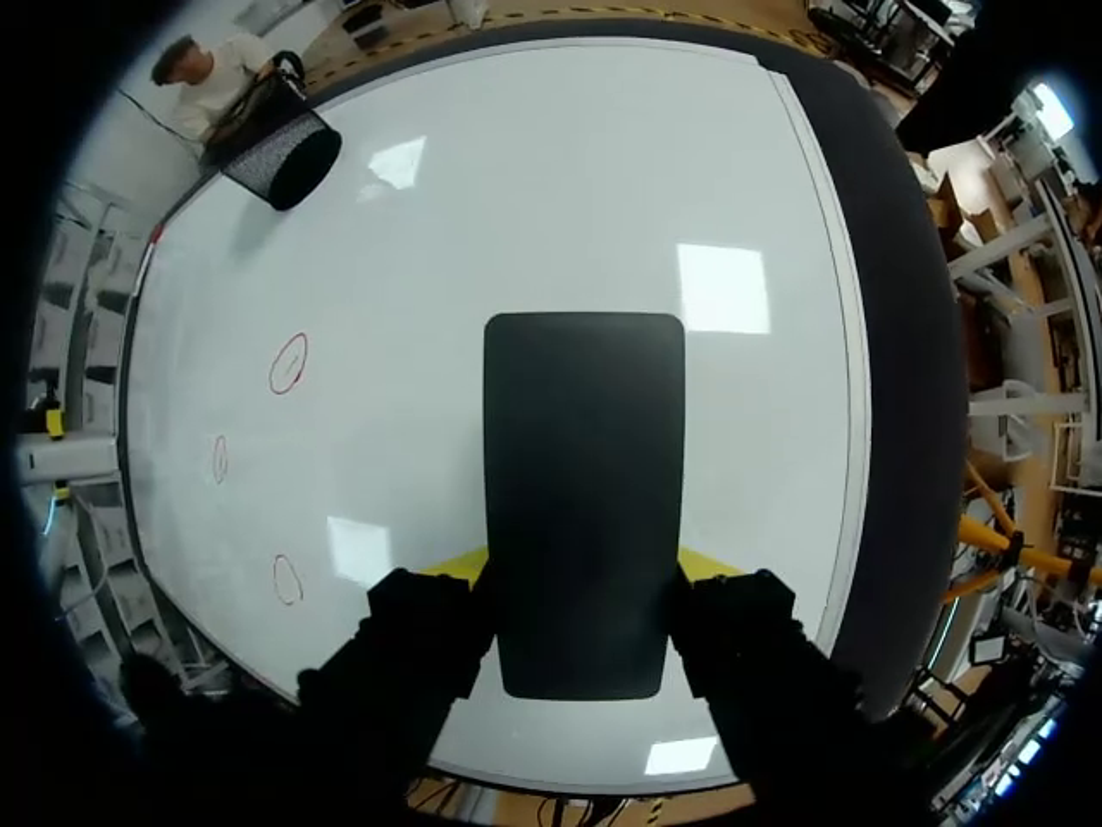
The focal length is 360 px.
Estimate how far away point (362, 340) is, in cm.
17.6
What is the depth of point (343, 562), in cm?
17.6
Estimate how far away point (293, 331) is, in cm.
18.1
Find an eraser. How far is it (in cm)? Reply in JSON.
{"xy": [581, 481], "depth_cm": 8.7}
